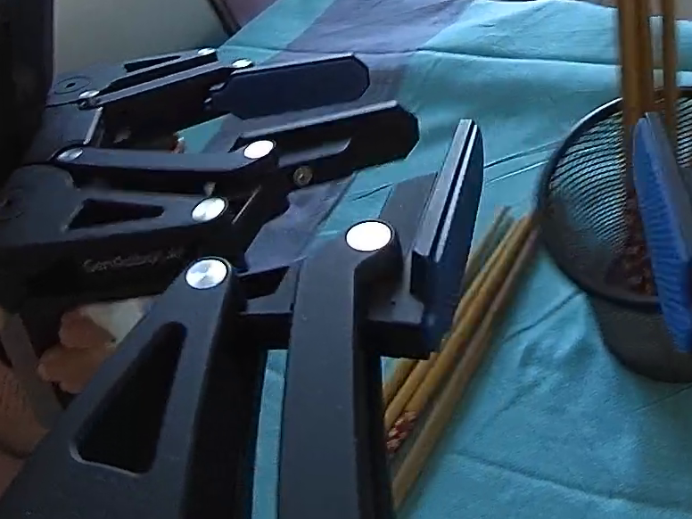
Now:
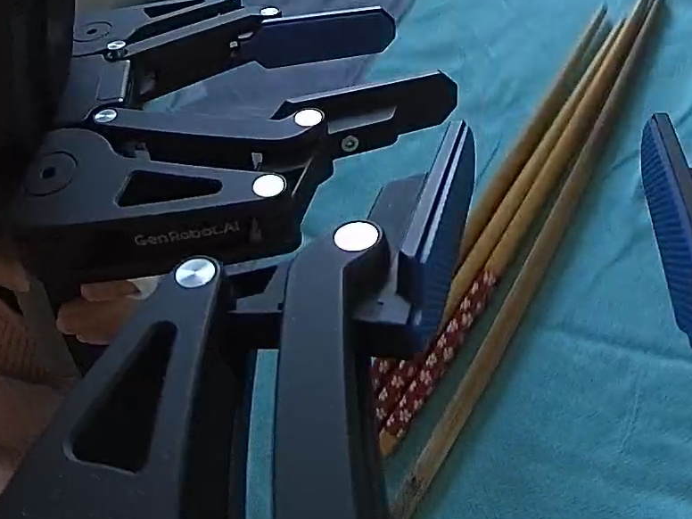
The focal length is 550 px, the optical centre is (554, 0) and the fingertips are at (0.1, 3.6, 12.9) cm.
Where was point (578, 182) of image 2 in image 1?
[475, 353]
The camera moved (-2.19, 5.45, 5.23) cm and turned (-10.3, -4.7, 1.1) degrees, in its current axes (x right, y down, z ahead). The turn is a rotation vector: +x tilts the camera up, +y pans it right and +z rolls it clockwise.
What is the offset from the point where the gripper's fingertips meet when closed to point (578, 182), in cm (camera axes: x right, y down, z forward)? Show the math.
In image 1: (475, 353)
Lens distortion: too large to triangulate
Depth by eye ≈ 18.4 cm
Right of the camera ≈ 0.8 cm
Down from the camera ≈ 6.3 cm
From the fingertips = (right, down, depth) − fingertips = (0.8, 6.3, 18.4) − (0.1, 3.6, 12.9) = (0.7, 2.7, 5.5) cm
Would the fingertips close on that exact spot? no
